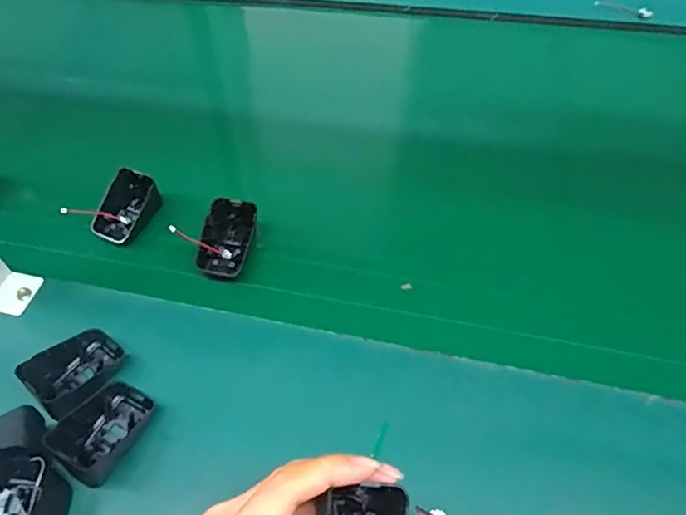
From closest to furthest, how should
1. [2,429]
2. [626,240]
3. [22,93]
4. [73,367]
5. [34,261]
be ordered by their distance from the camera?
[2,429]
[73,367]
[34,261]
[626,240]
[22,93]

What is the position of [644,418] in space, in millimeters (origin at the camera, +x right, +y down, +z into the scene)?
(207, 113, 384)

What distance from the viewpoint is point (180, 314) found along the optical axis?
1.441 ft

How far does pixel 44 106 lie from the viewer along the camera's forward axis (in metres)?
0.650

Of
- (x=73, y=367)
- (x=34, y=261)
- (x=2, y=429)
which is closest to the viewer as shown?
(x=2, y=429)

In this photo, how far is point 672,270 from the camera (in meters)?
0.502

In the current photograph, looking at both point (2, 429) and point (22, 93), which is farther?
point (22, 93)

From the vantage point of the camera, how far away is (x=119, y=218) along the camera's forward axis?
1.640 feet

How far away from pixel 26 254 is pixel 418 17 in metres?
0.584

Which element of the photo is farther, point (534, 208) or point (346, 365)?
point (534, 208)

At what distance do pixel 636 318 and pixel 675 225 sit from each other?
0.369ft

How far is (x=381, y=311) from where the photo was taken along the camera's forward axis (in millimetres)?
469

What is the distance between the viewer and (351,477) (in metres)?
0.251

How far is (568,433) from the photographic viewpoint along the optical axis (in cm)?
37.5

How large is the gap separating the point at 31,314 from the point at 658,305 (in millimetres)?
555

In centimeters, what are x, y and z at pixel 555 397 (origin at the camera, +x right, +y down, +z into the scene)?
(15.0, 10.1, 38.8)

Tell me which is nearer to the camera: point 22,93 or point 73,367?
point 73,367

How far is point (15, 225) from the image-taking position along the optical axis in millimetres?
504

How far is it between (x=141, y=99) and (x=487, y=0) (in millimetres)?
496

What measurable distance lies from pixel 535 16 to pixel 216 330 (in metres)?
0.602

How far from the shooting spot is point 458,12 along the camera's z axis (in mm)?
737

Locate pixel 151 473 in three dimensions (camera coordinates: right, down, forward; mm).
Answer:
(-138, 155, 360)

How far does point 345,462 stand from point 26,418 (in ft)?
0.826
